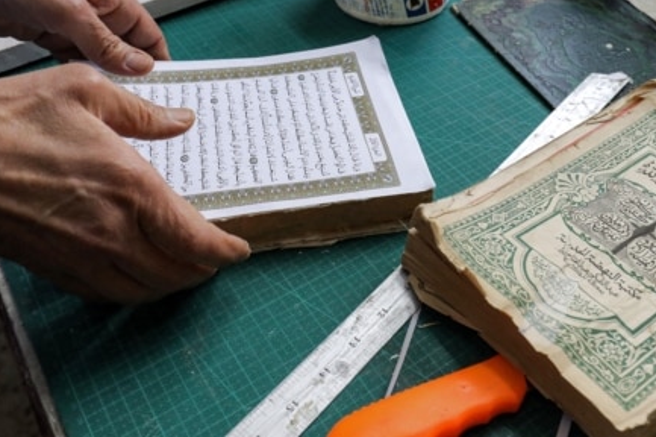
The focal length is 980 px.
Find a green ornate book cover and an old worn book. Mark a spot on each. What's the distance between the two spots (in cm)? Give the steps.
Green ornate book cover: at (600, 46), depth ≈ 84.0 cm
Old worn book: at (290, 143), depth ≈ 71.6 cm
Gap in the image plane ≈ 26.9 cm
Depth gap = 84.0 - 71.6 = 12.4 cm
Straight-line distance = √(gap in the image plane² + depth gap²) = √(26.9² + 12.4²) = 29.6 cm
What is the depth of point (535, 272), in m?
0.613
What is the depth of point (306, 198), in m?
0.671
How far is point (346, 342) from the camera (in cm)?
62.3
